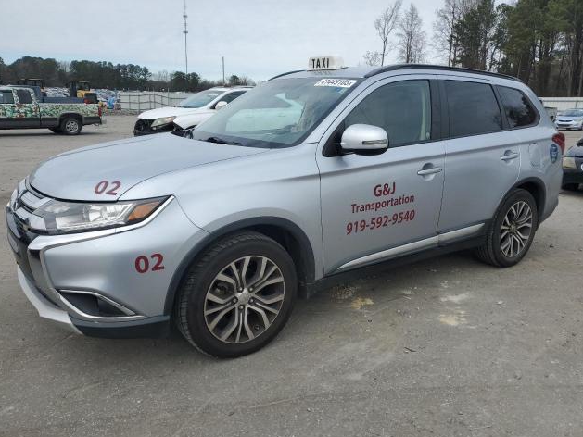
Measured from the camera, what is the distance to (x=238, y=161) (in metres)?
2.95

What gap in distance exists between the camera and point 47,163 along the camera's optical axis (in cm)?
333

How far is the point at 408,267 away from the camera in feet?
15.7

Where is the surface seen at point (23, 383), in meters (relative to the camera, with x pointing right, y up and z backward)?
(-1.49, -0.92, -2.82)

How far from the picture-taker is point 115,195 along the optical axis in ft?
8.51

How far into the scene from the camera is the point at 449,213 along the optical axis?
4003 mm

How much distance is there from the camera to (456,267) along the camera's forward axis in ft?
15.8

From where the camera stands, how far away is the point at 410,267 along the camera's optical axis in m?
4.77

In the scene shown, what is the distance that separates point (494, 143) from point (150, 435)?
343 centimetres

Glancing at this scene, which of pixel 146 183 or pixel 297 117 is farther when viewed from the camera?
pixel 297 117

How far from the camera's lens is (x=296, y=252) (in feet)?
10.6

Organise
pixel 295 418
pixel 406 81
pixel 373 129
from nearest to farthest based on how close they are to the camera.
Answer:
pixel 295 418 < pixel 373 129 < pixel 406 81

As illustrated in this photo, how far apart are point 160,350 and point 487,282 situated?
2.82 meters

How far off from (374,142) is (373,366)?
53.1 inches

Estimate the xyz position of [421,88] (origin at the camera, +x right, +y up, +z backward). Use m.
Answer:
(0.99, 0.99, -3.87)

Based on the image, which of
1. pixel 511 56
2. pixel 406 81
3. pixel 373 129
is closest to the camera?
pixel 373 129

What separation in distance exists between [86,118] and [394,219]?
19.0 metres

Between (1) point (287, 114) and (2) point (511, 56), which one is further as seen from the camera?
(2) point (511, 56)

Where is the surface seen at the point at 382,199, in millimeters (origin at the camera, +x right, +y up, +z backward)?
(624, 131, -3486)

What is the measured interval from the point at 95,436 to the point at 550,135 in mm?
4506

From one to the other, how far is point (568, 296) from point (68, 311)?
3736mm

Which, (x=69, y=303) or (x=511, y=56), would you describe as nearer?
(x=69, y=303)

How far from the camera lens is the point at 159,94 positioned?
42.0m
